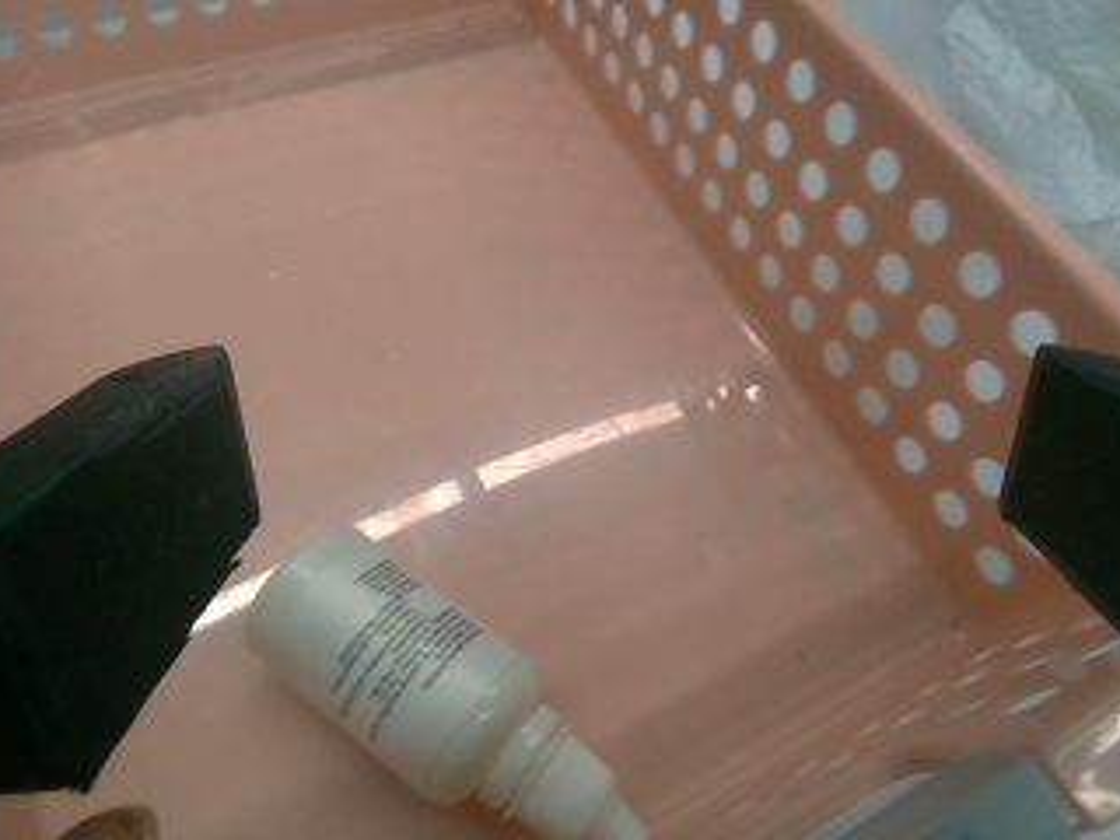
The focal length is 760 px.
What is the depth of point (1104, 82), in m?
0.29
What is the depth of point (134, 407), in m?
0.07
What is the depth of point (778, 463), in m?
0.20
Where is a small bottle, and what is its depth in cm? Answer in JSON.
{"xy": [414, 677], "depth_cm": 13.6}
